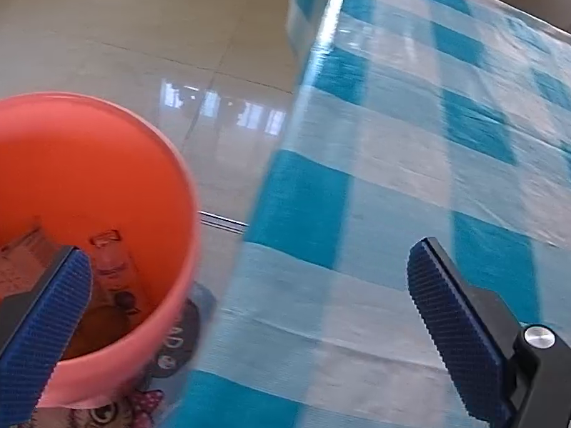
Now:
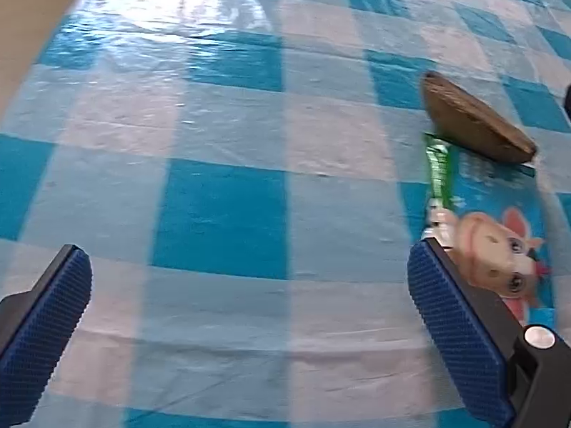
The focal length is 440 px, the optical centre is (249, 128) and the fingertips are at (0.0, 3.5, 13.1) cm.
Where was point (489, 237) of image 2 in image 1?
out of view
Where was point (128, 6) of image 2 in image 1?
[374, 48]
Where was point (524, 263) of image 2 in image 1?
out of view
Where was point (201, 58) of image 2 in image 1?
[452, 119]
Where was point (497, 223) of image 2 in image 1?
out of view
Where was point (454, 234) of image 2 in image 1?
out of view
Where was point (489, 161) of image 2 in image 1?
out of view
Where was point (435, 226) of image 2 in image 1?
out of view
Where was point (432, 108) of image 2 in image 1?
out of view
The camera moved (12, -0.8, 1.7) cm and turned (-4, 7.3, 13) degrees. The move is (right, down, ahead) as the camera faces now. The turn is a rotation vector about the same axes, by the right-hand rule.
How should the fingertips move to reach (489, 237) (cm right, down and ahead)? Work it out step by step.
Match in image 1: out of view, so can't triangulate
Depth ≈ 17.5 cm
Right of the camera ≈ 10.9 cm
Down from the camera ≈ 5.0 cm
From the fingertips = (right, down, depth) - fingertips = (10.9, 5.0, 17.5) - (0.0, 3.5, 13.1) = (10.9, 1.5, 4.4) cm
Would the fingertips close on that exact spot? no
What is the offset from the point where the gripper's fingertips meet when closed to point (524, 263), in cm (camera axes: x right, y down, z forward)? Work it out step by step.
Match in image 1: out of view, so can't triangulate
Depth ≈ 16.4 cm
Right of the camera ≈ 12.4 cm
Down from the camera ≈ 6.1 cm
From the fingertips = (right, down, depth) - fingertips = (12.4, 6.1, 16.4) - (0.0, 3.5, 13.1) = (12.4, 2.6, 3.3) cm
Would the fingertips close on that exact spot? no
